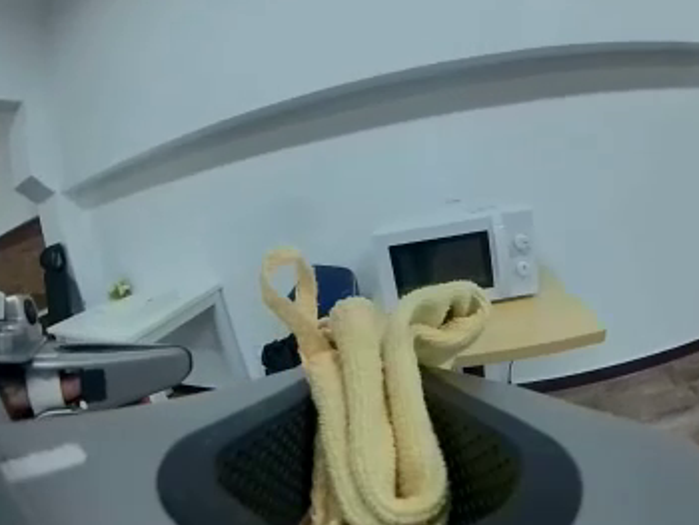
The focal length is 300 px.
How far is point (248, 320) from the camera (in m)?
1.47
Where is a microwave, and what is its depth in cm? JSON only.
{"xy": [486, 246], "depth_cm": 77.8}
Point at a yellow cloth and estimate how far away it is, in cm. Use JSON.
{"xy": [376, 346], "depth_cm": 8.4}
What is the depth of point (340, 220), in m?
1.29
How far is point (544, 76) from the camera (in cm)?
103.2
